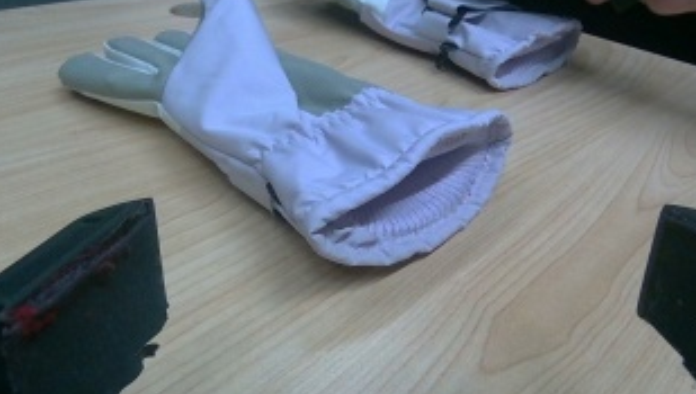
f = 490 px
please estimate depth for the spot at pixel (532,79)
34.0 cm, roughly.
Please tell me the depth of the spot at pixel (118,316) as seen from the camera.
7.3 cm, roughly.
Kindly provide the distance between the spot at pixel (532,79) and the spot at pixel (251,169).
It comes to 23.4 cm.
Tell me the distance from the viewpoint to the spot at pixel (543,264).
19.2 cm or so.
